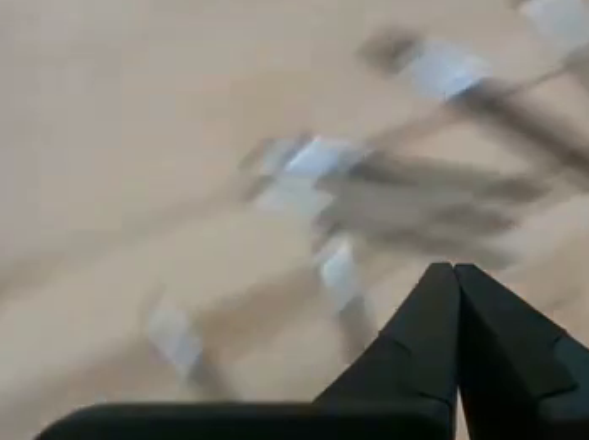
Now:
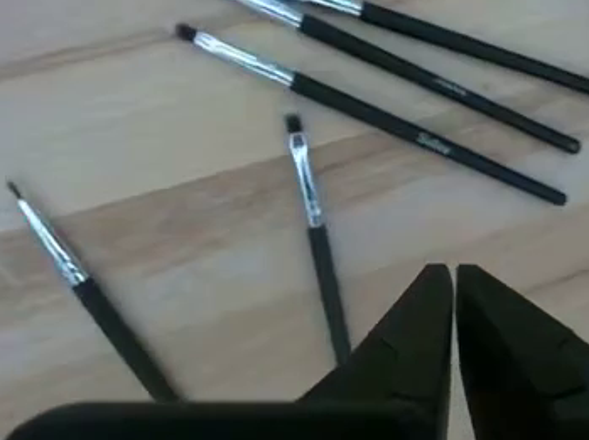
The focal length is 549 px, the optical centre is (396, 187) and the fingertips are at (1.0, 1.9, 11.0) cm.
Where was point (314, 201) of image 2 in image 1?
[345, 290]
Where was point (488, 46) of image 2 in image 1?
[441, 171]
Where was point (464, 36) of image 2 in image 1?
[425, 168]
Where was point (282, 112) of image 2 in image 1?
[309, 239]
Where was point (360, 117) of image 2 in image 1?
[365, 228]
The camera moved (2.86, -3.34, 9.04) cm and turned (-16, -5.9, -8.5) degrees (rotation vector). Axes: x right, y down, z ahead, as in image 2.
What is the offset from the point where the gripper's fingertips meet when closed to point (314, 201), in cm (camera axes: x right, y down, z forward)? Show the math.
Same point in image 1: (345, 290)
Lens distortion: small
With the camera's turn undone = (345, 290) rotated by (16, 5.9, 8.5) degrees = (399, 131)
Shift in x = 399 − 314 = 85 px
Pixels from centre = 399 − 396 = 3 px
Depth = (focal length × move right − pixels from centre × move ahead) ÷ shift = (549 × 2.86 − 3 × 9.04) ÷ 85 = (1570.14 − 27.12) ÷ 85 = 1543.02 ÷ 85 = 18.2 cm
Right of the camera = (x − centre x) × depth ÷ focal length = (314 − 396) × 18.2 ÷ 549 = -2.7 cm
Down from the camera = (y − centre y) × depth ÷ focal length = (201 − 187) × 18.2 ÷ 549 = 0.5 cm
Offset = (right, down, depth) − fingertips = (-2.7, 0.5, 18.2) − (1.0, 1.9, 11.0) = (-3.7, -1.4, 7.2) cm
Between the fingers? no
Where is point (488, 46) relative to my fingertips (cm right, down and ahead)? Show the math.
Same point in image 1: (441, 171)
Lens distortion: small
With the camera's turn undone = (441, 171) rotated by (16, 5.9, 8.5) degrees = (516, 23)
Shift in x = 516 − 488 = 28 px
Pixels from centre = 516 − 396 = 120 px
Depth = (focal length × move right − pixels from centre × move ahead) ÷ shift = (549 × 2.86 − 120 × 9.04) ÷ 28 = (1570.14 − 1084.8) ÷ 28 = 485.34 ÷ 28 = 17.3 cm
Right of the camera = (x − centre x) × depth ÷ focal length = (488 − 396) × 17.3 ÷ 549 = 2.9 cm
Down from the camera = (y − centre y) × depth ÷ focal length = (46 − 187) × 17.3 ÷ 549 = -4.4 cm
Offset = (right, down, depth) − fingertips = (2.9, -4.4, 17.3) − (1.0, 1.9, 11.0) = (1.9, -6.3, 6.3) cm
Between the fingers? no
